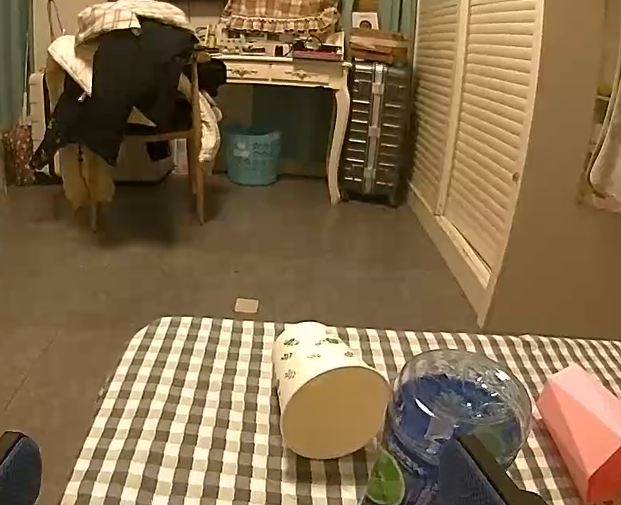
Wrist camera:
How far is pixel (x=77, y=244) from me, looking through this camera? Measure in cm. 175.9 centimeters
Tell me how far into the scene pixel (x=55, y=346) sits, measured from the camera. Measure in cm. 116.3 centimeters
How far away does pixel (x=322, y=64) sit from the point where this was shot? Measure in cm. 223.5 centimeters
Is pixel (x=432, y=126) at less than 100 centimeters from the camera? no
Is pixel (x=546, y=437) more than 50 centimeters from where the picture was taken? no
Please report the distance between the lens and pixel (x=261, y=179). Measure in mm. 2615 millimeters
